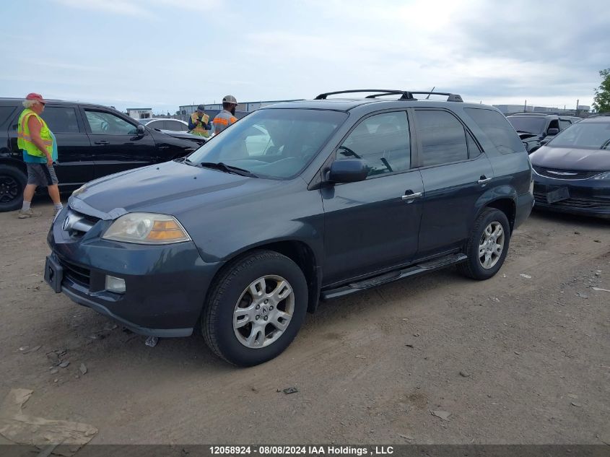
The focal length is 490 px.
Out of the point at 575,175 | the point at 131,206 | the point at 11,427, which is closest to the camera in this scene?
the point at 11,427

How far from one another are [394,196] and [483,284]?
176 centimetres

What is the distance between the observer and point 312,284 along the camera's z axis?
11.7 feet

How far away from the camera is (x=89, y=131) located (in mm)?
8203

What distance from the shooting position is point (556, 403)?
117 inches

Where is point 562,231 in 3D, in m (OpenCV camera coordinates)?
(3.86, 0.04, 7.27)

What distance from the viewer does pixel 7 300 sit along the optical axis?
4191 mm

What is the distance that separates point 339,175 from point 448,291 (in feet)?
6.73

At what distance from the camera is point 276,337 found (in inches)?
132

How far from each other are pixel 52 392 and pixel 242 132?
2512 mm

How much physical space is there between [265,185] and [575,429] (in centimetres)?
239

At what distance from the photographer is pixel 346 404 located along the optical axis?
291cm

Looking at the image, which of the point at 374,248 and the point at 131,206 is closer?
the point at 131,206

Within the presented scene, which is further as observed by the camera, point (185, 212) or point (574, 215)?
point (574, 215)

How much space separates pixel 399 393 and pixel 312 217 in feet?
4.21

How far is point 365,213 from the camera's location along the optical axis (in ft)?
12.1

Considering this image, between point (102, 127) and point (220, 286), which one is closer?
point (220, 286)

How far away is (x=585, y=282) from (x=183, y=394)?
168 inches

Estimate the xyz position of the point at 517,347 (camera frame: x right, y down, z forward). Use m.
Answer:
(1.61, 0.90, 3.67)

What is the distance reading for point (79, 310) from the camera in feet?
13.2

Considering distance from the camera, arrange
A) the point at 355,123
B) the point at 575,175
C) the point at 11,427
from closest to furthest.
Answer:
the point at 11,427 → the point at 355,123 → the point at 575,175

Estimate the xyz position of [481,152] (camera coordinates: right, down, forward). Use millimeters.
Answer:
(1752, -751, 4809)

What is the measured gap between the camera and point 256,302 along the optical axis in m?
3.19
